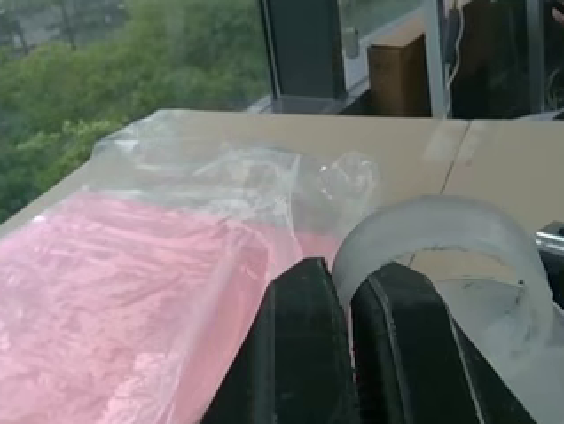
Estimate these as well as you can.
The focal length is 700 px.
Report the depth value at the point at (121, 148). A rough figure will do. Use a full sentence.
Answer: The point at (121, 148) sits 59 centimetres from the camera.
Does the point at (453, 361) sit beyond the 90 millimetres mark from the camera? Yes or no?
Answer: no
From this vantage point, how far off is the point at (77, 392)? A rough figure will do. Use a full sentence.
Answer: From the lens, the point at (77, 392) is about 39 centimetres away.
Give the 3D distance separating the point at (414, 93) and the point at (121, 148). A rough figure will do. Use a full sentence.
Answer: The point at (121, 148) lies at a distance from the point at (414, 93) of about 73 centimetres.
